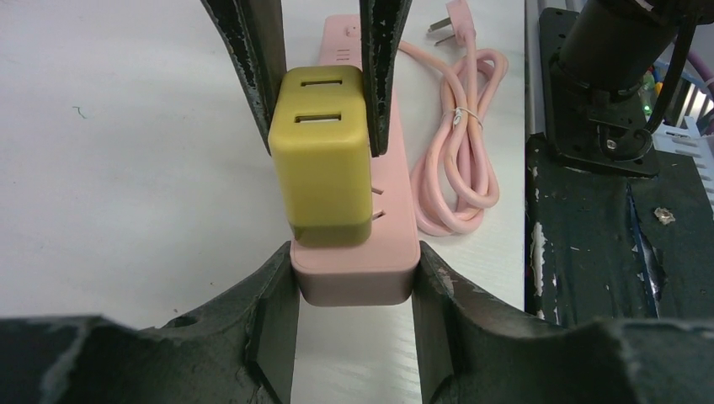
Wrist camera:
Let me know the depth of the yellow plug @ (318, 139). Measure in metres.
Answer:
0.091
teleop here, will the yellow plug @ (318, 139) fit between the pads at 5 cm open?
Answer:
yes
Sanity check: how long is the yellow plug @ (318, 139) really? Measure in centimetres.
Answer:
5.6
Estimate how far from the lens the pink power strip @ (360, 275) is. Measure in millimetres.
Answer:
118
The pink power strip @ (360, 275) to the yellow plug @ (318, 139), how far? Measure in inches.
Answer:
1.9
